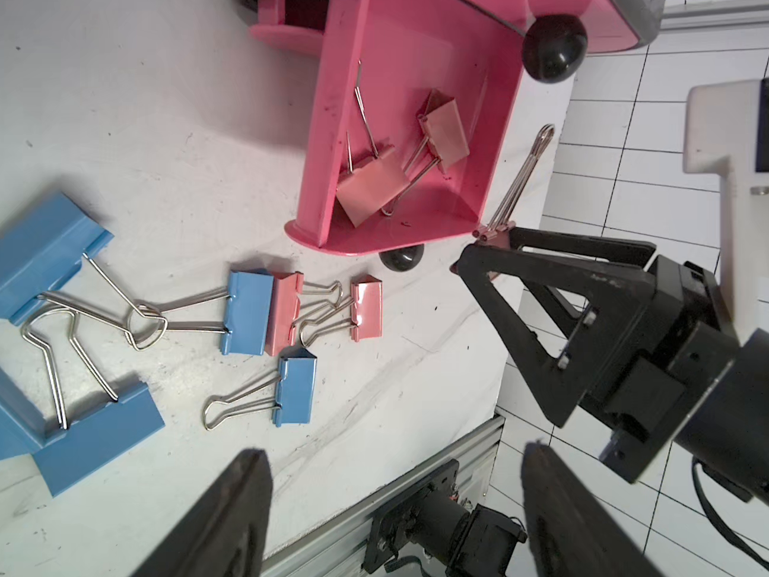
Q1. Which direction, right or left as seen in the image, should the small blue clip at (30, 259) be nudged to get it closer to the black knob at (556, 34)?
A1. Right

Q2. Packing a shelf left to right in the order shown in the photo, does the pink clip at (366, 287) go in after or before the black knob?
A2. Before

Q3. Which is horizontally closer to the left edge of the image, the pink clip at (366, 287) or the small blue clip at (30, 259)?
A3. The small blue clip

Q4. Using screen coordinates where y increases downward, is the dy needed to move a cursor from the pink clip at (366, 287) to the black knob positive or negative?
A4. Negative

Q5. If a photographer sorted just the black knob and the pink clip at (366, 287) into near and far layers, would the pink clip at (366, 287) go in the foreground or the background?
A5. The background

